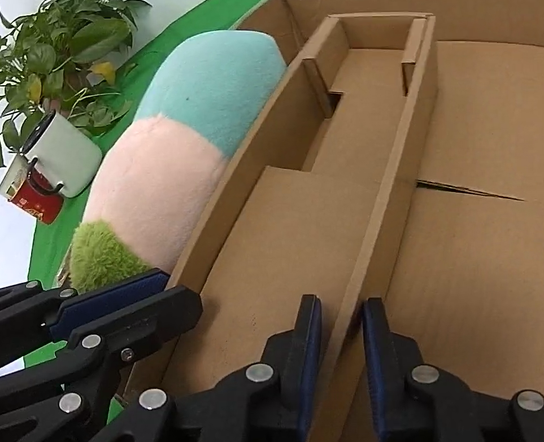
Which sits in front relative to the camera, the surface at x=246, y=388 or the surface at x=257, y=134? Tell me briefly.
The surface at x=246, y=388, by the look of it.

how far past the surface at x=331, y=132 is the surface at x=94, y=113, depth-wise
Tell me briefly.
Roughly 36.6 cm.

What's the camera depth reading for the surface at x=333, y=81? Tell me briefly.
Maybe 20.6 cm.

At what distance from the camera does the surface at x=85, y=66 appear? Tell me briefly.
Somewhere near 56.4 cm.

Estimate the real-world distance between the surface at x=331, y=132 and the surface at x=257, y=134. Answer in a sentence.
My estimate is 4.4 cm.

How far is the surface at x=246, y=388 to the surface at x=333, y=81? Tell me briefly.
approx 19.1 cm

